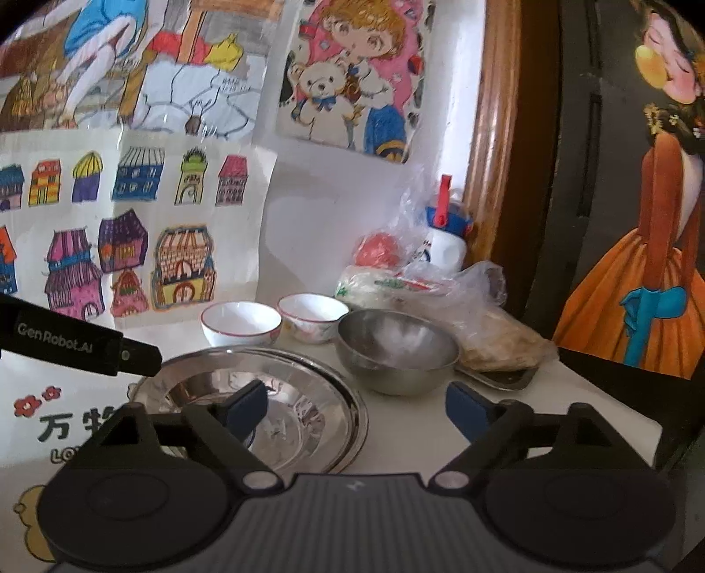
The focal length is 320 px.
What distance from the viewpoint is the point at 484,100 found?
1.550 ft

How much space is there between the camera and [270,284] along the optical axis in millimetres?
447

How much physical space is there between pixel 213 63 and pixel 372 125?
262mm

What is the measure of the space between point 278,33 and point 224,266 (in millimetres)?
319

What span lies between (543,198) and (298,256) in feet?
1.827

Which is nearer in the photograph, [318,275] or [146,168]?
[146,168]

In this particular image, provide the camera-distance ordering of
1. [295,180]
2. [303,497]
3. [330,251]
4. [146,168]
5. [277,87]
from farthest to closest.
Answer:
[330,251] → [295,180] → [277,87] → [146,168] → [303,497]

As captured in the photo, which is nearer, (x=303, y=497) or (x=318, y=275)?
(x=303, y=497)

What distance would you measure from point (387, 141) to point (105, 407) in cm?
51.9

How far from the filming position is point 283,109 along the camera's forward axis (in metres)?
0.355

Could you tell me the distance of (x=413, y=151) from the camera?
0.524m

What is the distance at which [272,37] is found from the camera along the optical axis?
300 mm

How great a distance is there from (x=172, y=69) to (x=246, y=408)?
37.2 cm

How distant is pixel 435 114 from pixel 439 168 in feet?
0.349

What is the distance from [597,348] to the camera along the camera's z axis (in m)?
0.682

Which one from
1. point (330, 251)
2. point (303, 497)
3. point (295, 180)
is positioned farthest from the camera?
point (330, 251)

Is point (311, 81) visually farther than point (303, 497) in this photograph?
Yes

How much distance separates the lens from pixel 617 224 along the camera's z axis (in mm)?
578

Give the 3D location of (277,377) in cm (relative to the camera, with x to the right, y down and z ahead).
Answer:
(-6.6, 6.0, 26.7)

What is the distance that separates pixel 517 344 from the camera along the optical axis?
1.142ft

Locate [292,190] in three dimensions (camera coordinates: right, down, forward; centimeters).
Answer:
(-8.5, -15.6, 41.6)

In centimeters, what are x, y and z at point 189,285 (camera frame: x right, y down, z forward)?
(-20.3, -2.5, 36.0)

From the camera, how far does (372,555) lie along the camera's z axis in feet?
0.123
